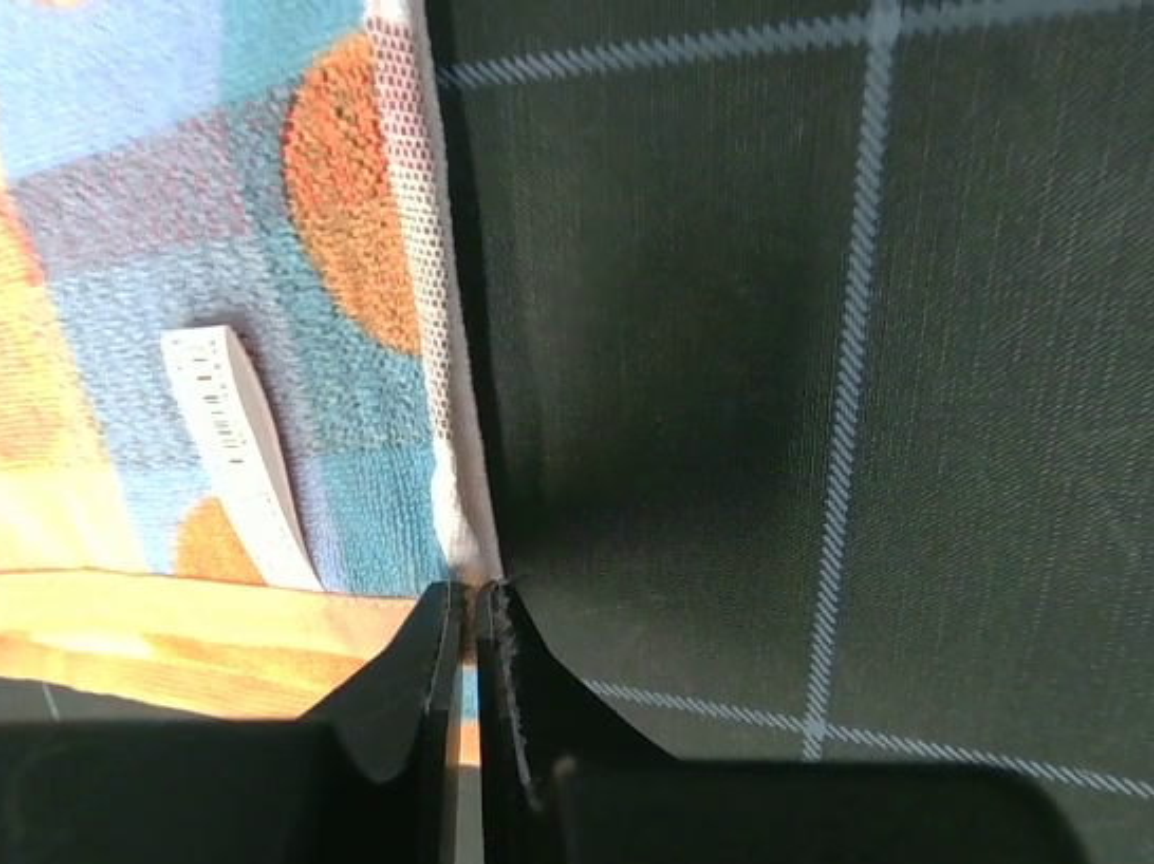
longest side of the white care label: 5.4 centimetres.
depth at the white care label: 15.6 centimetres.
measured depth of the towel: 15.7 centimetres.
